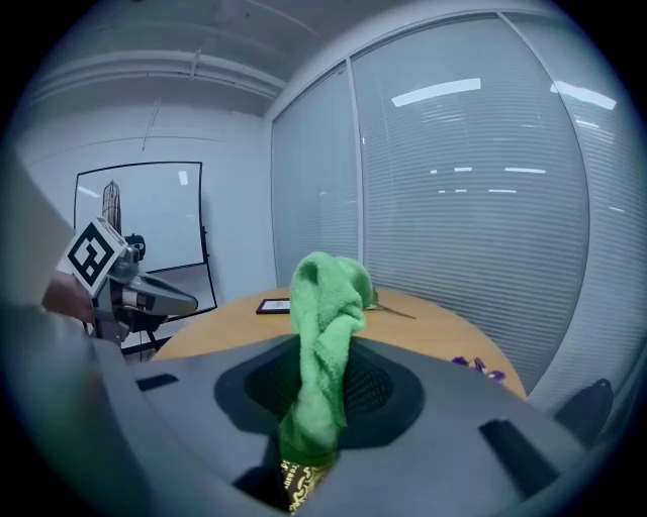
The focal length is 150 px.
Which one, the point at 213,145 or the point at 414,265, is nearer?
the point at 414,265

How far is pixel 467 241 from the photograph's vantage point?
48.7 centimetres

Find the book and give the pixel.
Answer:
(296, 485)

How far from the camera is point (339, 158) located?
2.818ft

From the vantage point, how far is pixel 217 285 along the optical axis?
130.1 cm

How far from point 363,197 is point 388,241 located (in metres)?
0.283

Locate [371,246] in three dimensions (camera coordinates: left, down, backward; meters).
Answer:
(-0.250, -0.066, -0.810)

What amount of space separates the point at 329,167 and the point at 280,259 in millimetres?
978

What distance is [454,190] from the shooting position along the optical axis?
1.613ft

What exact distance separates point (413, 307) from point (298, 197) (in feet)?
3.637

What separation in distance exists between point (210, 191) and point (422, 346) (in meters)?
1.836

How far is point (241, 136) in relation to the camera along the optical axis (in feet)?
4.214

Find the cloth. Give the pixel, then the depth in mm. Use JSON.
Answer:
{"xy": [324, 334], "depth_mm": 86}

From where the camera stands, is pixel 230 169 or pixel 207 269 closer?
pixel 207 269

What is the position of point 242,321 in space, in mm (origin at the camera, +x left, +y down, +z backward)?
(290, 218, -470)

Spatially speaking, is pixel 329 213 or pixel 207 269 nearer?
pixel 329 213

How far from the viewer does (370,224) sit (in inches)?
31.42

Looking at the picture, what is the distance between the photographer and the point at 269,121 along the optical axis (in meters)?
1.389

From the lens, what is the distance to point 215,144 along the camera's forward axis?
1.152m
